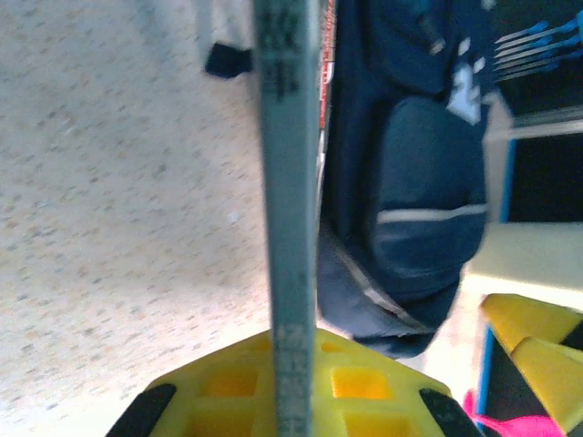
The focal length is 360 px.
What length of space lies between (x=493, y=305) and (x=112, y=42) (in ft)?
0.997

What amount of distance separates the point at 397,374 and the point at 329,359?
1.4 centimetres

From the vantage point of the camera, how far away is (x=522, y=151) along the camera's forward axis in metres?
0.819

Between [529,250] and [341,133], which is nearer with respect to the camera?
[341,133]

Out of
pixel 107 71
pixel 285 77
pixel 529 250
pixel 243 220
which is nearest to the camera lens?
pixel 285 77

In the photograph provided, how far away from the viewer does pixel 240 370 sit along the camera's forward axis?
0.231 feet

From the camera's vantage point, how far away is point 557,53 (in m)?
0.612

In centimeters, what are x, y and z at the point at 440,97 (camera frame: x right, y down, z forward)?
(14.8, -11.9, 35.0)

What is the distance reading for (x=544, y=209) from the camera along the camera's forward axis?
755mm

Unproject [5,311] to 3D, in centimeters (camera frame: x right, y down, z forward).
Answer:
(-14.0, 4.6, 17.2)

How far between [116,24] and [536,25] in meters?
0.649

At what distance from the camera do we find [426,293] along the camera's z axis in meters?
0.383

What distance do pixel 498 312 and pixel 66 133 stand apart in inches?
11.84

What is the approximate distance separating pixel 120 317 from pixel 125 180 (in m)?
0.081

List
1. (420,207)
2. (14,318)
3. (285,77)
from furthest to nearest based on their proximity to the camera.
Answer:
(420,207) → (14,318) → (285,77)

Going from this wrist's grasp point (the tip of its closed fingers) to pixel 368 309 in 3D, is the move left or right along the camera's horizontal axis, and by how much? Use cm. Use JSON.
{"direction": "right", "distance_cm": 6.5}

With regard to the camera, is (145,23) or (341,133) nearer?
(145,23)

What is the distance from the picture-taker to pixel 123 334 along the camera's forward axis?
210mm

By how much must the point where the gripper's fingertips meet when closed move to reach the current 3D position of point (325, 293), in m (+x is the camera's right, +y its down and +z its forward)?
(0.029, 0.032, 0.217)

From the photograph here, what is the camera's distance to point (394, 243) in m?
0.307

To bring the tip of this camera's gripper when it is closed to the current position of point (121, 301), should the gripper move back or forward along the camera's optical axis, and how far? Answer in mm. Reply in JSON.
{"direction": "forward", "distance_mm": 117}

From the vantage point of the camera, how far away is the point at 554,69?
0.649 metres

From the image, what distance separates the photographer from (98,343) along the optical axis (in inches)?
7.93

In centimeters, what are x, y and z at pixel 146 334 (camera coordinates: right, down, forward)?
(-9.1, 7.3, 22.1)

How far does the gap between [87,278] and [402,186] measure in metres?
0.239

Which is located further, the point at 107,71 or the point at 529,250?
the point at 529,250

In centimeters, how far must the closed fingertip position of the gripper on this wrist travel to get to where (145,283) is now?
15.6
